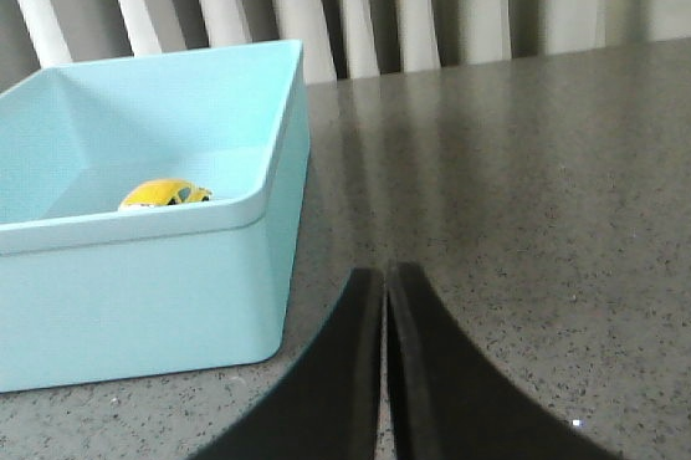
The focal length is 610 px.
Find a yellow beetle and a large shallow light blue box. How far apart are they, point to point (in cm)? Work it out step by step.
Yellow beetle: pixel (164, 190), depth ≈ 42.9 cm
Large shallow light blue box: pixel (112, 295), depth ≈ 29.6 cm
Gap in the image plane ≈ 4.9 cm
Depth gap = 42.9 - 29.6 = 13.3 cm
Total distance = √(gap in the image plane² + depth gap²) = √(4.9² + 13.3²) = 14.2 cm
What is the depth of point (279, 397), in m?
0.071
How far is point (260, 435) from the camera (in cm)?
6.4
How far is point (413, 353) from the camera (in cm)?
8.3
